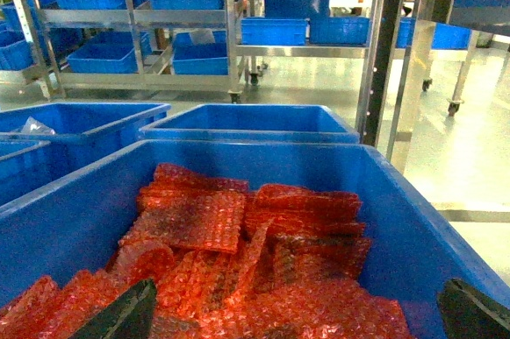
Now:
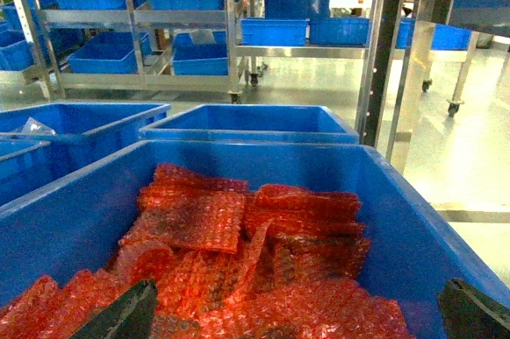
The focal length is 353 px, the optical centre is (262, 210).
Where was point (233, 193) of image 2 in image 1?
[234, 192]
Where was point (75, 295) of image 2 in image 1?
[75, 296]
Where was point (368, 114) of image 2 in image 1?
[368, 113]
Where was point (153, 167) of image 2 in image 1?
[153, 167]
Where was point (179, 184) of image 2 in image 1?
[179, 184]
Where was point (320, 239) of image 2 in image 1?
[321, 239]
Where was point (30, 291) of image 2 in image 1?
[29, 291]
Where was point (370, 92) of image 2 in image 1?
[371, 91]
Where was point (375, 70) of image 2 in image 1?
[375, 69]
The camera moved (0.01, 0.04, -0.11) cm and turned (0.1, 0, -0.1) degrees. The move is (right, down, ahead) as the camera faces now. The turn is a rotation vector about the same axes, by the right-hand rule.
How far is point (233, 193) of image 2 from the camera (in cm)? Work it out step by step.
Match in image 1: (234, 192)
Lens distortion: small
Without the rotation = (234, 192) rotated by (-0.1, 0, 0.1) degrees = (234, 193)
Parallax in x = 234 − 233 = 1 px, too small to triangulate
Estimated depth ≈ 48.0 cm
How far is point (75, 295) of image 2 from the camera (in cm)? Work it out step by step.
Match in image 1: (75, 296)
Lens distortion: small
Without the rotation = (75, 296) rotated by (-0.1, 0, 0.1) degrees = (75, 296)
Parallax in y = 296 − 295 = 1 px, too small to triangulate
Estimated depth ≈ 26.4 cm
